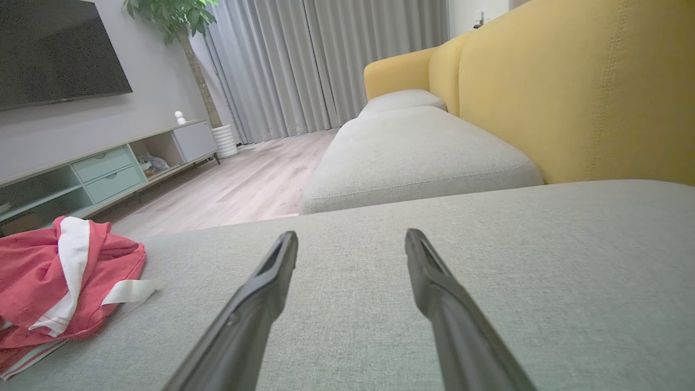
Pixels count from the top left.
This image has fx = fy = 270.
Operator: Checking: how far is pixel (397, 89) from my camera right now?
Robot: about 8.4 feet
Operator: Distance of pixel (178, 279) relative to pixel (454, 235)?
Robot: about 1.1 feet
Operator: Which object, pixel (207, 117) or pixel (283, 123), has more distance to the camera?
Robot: pixel (283, 123)
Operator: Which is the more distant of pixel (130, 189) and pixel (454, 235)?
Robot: pixel (130, 189)
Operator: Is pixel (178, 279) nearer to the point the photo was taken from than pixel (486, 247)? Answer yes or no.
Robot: no
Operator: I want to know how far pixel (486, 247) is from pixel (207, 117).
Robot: about 12.0 feet
